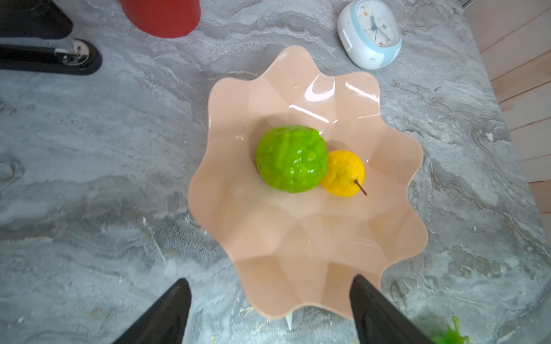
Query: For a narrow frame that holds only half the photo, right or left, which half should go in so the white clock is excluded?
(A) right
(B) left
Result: (B) left
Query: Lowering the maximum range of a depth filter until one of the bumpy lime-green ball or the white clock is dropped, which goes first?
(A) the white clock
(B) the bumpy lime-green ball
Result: (A) the white clock
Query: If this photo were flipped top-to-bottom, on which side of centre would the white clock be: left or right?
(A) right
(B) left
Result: (A) right
